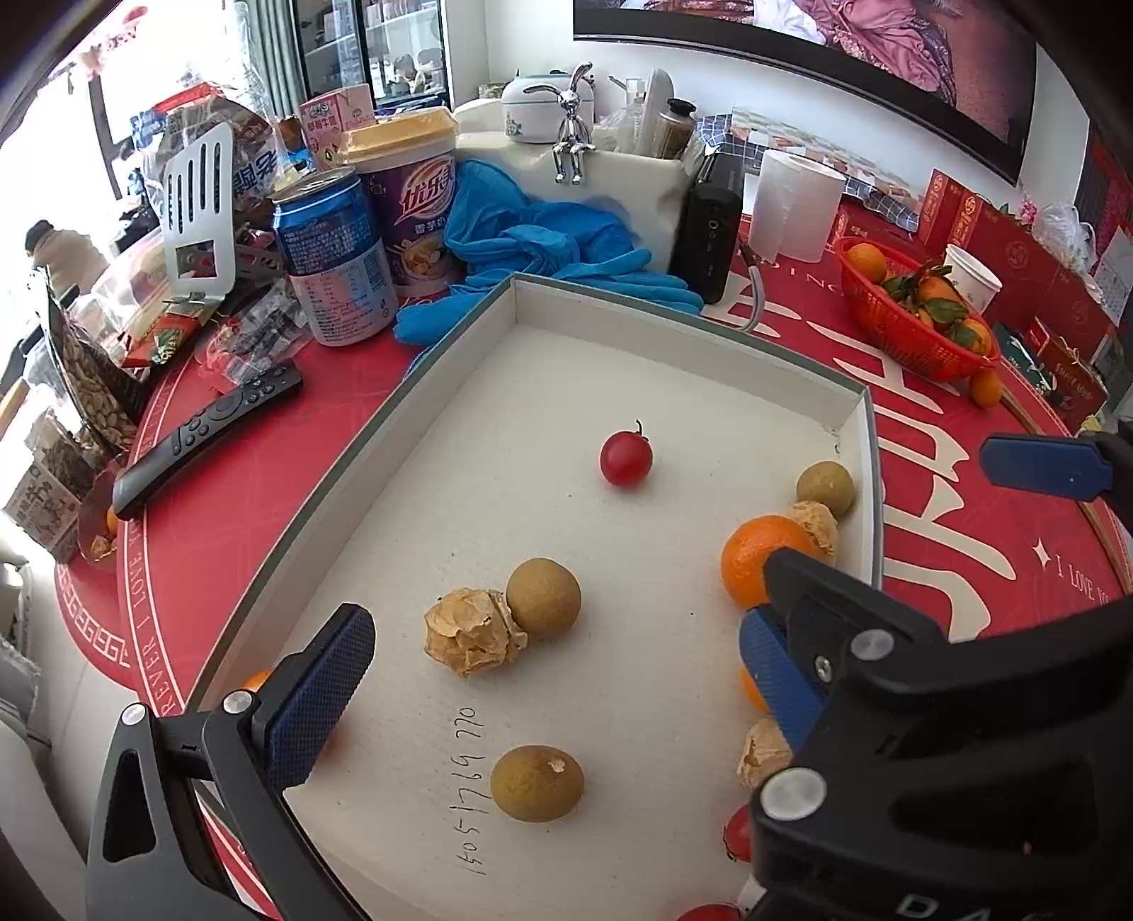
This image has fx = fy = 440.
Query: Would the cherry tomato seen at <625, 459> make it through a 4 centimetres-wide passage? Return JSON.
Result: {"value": true}
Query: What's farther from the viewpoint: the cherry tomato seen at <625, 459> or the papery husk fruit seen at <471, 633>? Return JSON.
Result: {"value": "cherry tomato"}
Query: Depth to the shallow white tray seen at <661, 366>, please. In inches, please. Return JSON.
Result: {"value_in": 8.8}
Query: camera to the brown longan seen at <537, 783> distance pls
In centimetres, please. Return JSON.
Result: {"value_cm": 9.9}
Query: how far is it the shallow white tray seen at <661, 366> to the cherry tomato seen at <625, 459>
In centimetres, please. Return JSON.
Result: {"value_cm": 8.4}
